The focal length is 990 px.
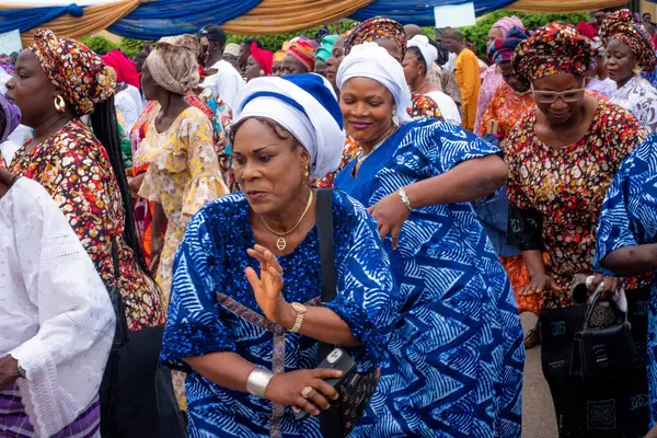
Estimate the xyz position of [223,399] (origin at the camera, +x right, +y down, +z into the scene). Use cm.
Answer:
(-32, 55, 303)

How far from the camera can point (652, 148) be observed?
4148mm

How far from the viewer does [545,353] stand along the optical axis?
4867 mm

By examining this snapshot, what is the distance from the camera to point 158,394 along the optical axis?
374 centimetres

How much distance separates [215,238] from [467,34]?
18.8 m

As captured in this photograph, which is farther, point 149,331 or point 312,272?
point 149,331

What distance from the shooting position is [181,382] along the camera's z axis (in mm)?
5840

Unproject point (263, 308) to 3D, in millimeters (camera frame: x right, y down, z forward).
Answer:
(-176, 241, 2689)

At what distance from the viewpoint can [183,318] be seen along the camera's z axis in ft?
9.43

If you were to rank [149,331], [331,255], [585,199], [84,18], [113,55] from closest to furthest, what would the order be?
[331,255] < [149,331] < [585,199] < [113,55] < [84,18]

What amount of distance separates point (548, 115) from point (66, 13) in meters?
14.3

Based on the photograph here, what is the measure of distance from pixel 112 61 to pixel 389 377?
9996 millimetres

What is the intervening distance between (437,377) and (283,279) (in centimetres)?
146

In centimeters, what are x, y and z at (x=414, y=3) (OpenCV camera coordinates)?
(135, -338, 1562)

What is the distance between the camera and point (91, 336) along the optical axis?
330 centimetres

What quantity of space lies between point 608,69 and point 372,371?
255 inches

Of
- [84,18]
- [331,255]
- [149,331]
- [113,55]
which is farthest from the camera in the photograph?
[84,18]

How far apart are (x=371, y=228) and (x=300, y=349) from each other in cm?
43

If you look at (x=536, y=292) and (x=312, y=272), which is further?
(x=536, y=292)

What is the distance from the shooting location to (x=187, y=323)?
2.87 metres

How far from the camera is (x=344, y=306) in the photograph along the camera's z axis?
9.34 ft

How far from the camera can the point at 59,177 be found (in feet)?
13.7

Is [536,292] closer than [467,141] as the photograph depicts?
No
